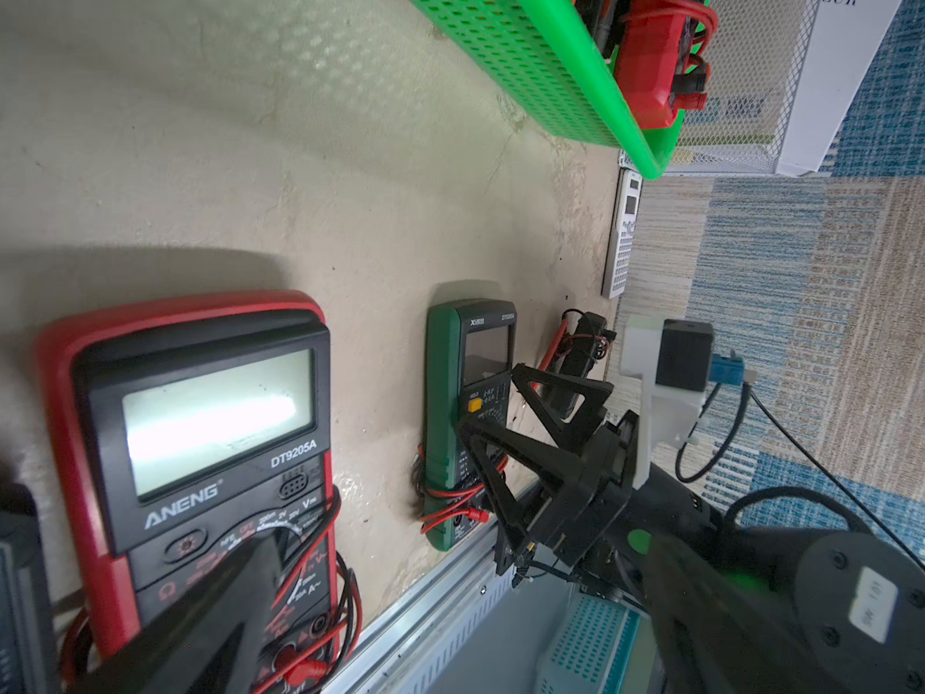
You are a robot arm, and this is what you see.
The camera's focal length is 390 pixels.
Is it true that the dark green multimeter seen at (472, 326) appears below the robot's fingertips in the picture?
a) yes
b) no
b
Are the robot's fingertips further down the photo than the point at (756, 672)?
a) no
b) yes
a
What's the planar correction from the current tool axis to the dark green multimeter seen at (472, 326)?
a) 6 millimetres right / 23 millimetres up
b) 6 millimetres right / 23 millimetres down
b
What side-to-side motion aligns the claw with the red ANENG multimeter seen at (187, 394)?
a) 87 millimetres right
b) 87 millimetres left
b
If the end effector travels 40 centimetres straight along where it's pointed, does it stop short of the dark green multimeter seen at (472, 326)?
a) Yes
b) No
b
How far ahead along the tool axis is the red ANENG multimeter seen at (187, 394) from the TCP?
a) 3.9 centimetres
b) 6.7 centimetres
a
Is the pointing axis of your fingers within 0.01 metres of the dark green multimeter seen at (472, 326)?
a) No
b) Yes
a
